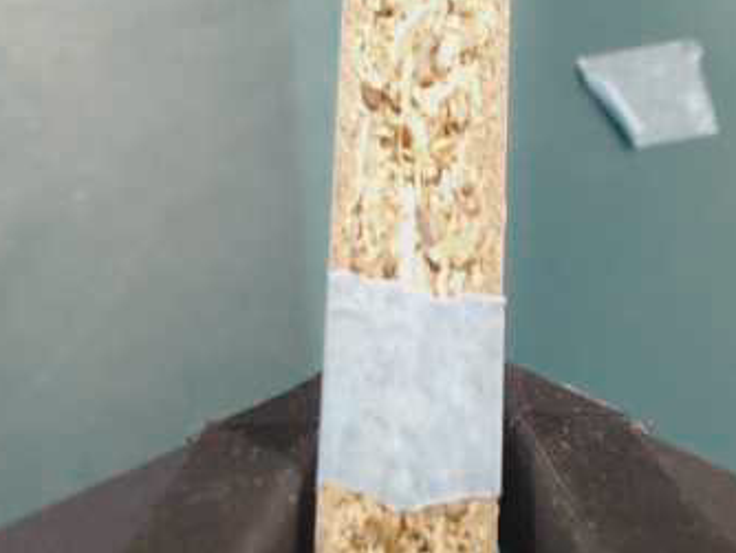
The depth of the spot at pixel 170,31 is 22.6 centimeters.
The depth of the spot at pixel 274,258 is 20.8 centimeters.
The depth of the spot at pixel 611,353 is 19.9 centimeters.
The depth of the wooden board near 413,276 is 11.8 centimeters.
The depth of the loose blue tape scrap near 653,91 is 21.7 centimeters.
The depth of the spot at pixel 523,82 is 21.9 centimeters.
